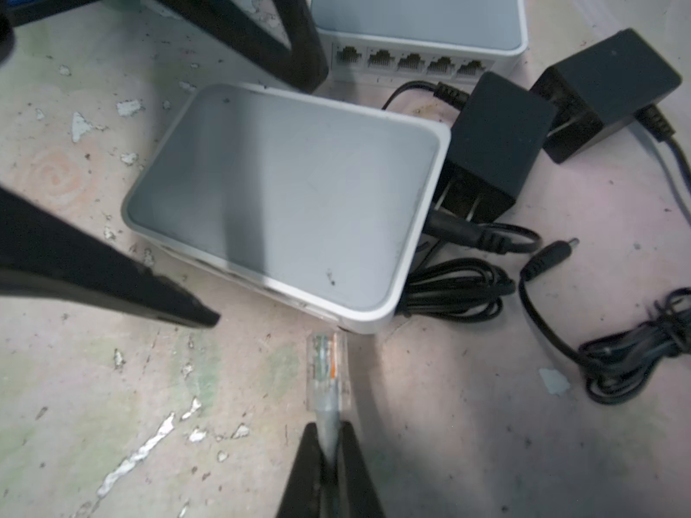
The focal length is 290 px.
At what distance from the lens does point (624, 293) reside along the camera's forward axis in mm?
136

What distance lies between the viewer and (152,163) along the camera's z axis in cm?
10.6

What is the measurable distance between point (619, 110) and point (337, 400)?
0.160 meters

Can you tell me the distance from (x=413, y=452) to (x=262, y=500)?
2.22 inches

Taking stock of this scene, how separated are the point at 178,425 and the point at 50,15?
0.214 m

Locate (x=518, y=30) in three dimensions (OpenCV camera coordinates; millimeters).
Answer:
(80, -100, 147)

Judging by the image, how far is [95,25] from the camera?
154 mm

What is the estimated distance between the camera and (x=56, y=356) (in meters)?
0.105

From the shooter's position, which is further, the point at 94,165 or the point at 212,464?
the point at 94,165

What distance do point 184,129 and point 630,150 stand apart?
21.2 centimetres

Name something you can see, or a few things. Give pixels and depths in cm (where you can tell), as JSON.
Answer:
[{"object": "clear plug", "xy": [327, 372]}, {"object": "power adapters", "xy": [496, 148], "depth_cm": 12.1}, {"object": "counter", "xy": [38, 381], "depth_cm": 10.2}, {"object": "grey cable", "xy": [327, 417]}, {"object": "black cord", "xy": [468, 231]}]

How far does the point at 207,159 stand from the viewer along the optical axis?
10.6 cm

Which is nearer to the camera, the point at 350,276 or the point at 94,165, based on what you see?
the point at 350,276

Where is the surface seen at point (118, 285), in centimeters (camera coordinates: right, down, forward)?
(-4.1, 0.5, 4.9)

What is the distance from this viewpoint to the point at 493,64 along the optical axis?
0.146 metres

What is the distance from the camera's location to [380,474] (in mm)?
104

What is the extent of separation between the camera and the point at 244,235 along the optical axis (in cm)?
9.4

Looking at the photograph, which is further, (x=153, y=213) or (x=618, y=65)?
(x=618, y=65)
